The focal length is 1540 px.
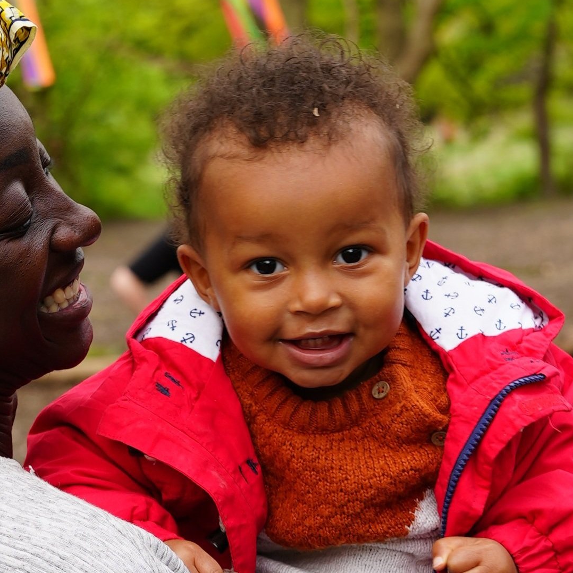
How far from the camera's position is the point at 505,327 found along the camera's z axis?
1.84 m

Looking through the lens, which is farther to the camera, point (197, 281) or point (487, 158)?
point (487, 158)

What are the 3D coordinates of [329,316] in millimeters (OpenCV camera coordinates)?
(48, 34, 1743)

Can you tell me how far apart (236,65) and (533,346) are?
1.58ft

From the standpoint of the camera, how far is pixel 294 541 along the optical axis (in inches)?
70.2

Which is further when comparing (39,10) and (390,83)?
(39,10)

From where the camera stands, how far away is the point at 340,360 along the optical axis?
1769mm

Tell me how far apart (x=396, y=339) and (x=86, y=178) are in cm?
1813

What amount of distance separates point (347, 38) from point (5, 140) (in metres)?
0.70

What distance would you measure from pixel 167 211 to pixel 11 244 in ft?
1.81

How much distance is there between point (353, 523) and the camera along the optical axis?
1.77 m

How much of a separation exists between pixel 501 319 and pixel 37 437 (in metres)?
0.57

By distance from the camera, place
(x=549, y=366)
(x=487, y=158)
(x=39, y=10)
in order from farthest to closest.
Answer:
1. (x=487, y=158)
2. (x=39, y=10)
3. (x=549, y=366)

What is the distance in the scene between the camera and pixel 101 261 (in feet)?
48.8

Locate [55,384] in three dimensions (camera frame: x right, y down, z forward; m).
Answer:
(-1.16, 0.49, 7.66)

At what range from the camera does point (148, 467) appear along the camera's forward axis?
174 centimetres

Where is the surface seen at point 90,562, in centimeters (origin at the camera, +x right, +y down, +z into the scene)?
(-16, 23, 125)

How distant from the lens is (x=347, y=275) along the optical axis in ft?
5.74

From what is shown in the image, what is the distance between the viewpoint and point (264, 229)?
5.69 feet

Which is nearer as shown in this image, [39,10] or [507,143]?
[39,10]

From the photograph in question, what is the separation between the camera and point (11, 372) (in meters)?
1.47

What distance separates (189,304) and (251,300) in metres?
0.14

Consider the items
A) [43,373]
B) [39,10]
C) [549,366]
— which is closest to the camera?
[43,373]
